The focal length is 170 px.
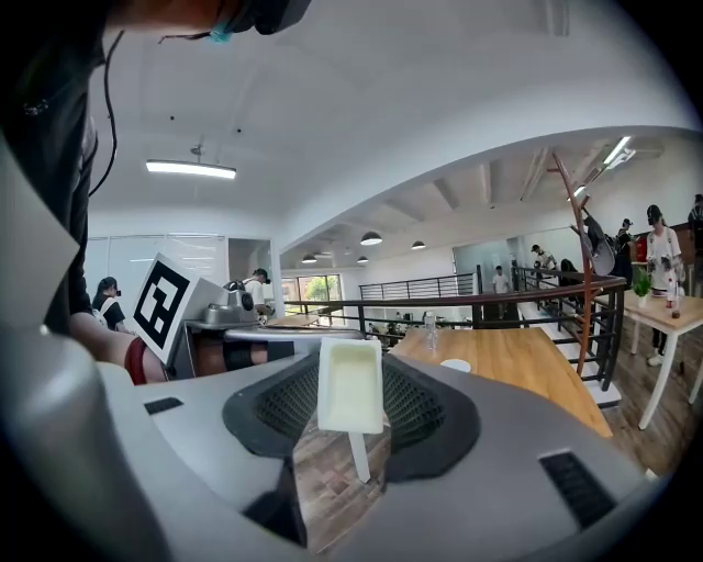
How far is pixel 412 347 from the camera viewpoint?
1003 millimetres

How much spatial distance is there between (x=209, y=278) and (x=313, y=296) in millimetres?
4878

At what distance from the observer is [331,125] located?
1.967m

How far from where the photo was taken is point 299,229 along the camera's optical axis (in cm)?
277.3

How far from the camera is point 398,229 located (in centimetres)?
686.8

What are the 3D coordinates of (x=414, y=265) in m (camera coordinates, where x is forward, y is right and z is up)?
(6.990, 2.651, 0.445)

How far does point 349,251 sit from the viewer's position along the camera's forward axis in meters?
7.334

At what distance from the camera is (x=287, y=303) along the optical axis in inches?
131.77

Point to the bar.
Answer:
(350,383)

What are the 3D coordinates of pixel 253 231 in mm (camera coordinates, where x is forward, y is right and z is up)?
(2902, -1965, 864)

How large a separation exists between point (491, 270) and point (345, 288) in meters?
6.383

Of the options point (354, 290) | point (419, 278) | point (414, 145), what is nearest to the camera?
point (414, 145)

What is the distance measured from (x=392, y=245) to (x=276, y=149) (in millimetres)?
6102

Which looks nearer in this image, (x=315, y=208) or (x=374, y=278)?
(x=315, y=208)

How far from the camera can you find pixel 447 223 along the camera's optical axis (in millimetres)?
5927

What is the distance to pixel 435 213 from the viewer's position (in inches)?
225.78

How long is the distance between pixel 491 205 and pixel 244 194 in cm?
729.0

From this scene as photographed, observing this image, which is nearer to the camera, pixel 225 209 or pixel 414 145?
pixel 414 145
